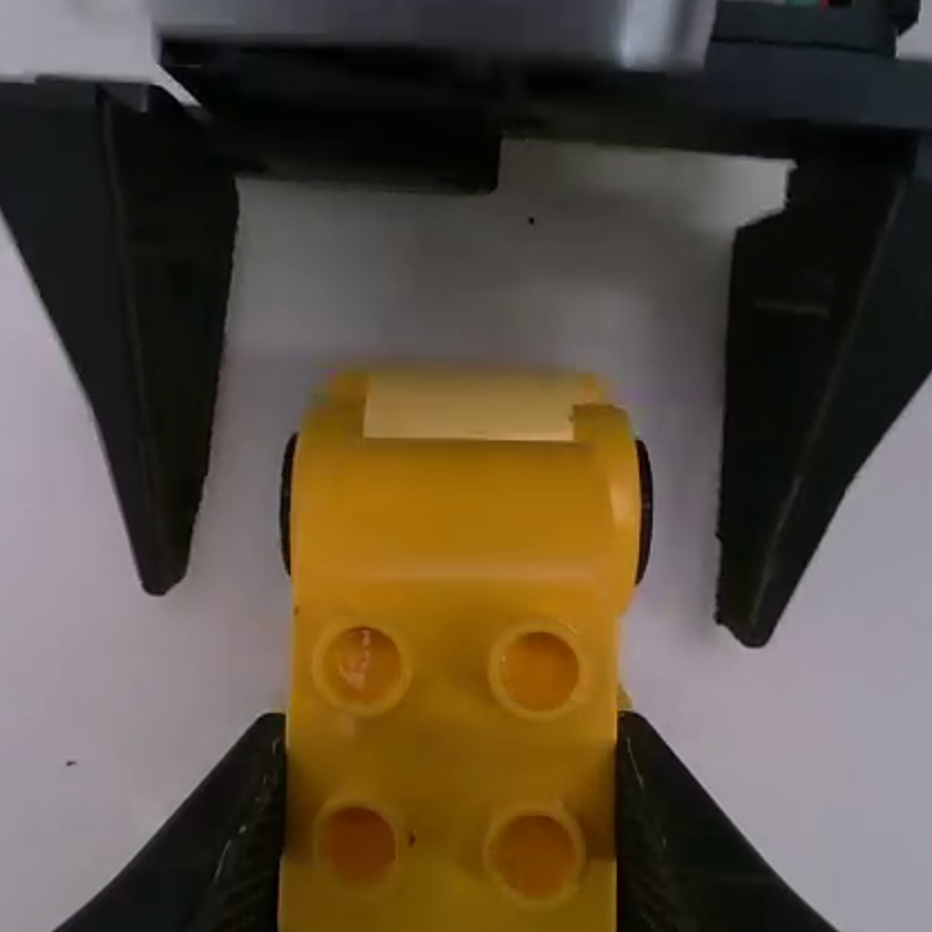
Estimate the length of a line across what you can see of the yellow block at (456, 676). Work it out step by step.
Actual size ≈ 3.1 cm
Edge pixels: (293, 672), (615, 680)
Size in pixels = sqrt((615 - 293)^2 + (680 - 672)^2) = 322 px
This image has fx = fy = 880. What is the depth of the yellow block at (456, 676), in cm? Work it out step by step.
Distance = focal length * actual size / size in pixels = 880 * 3.1 / 322 = 8.5 cm
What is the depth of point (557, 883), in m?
0.079
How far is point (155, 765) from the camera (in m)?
0.162
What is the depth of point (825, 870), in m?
0.157
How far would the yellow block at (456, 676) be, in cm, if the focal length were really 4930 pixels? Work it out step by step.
Distance = focal length * actual size / size in pixels = 4930 * 3.1 / 322 = 47.5 cm
